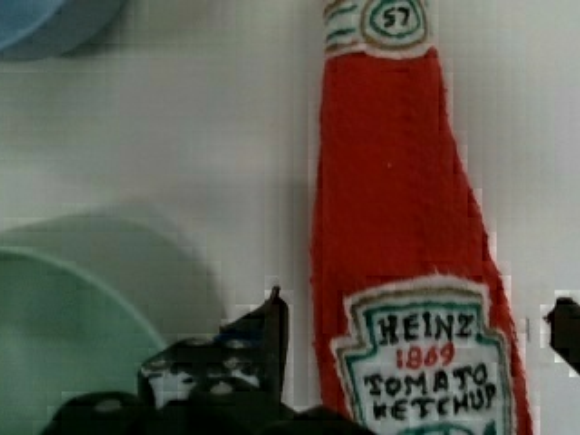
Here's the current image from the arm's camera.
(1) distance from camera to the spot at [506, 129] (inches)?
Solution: Around 8.6 in.
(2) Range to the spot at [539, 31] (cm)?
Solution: 22.0 cm or so.
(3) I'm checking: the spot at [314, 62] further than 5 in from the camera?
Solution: Yep.
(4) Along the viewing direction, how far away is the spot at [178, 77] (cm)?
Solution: Roughly 22.6 cm from the viewpoint.
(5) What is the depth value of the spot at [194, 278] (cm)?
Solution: Estimated at 22.6 cm.
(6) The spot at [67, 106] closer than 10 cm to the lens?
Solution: Nope.
